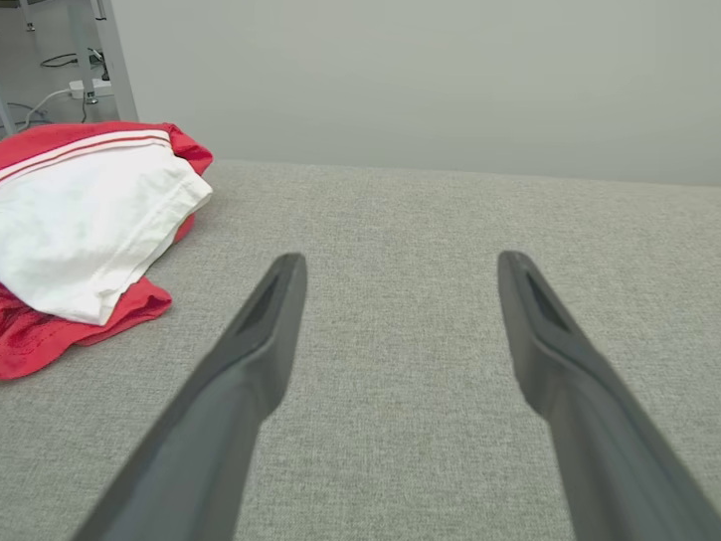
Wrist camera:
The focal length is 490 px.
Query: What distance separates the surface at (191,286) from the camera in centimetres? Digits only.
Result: 30.5
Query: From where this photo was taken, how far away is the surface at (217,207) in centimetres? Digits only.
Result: 38.1
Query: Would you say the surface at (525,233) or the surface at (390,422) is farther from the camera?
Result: surface at (525,233)
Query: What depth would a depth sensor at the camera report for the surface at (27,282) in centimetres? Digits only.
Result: 25.7
